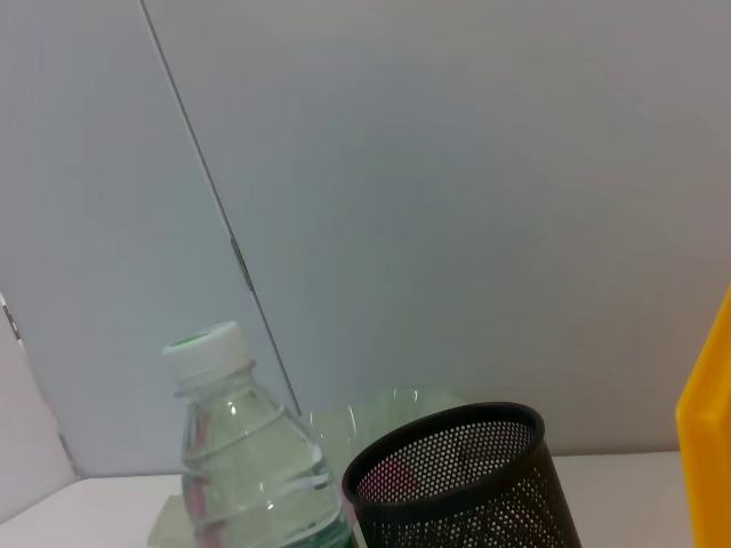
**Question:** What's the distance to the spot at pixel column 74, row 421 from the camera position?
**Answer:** 80.4 centimeters

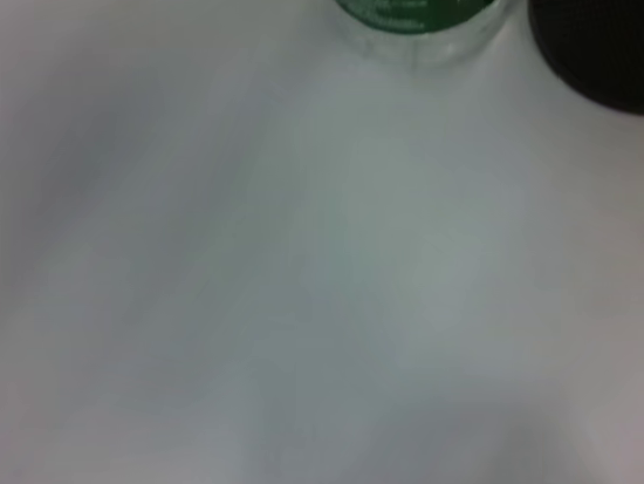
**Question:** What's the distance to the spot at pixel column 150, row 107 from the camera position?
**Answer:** 24.1 centimeters

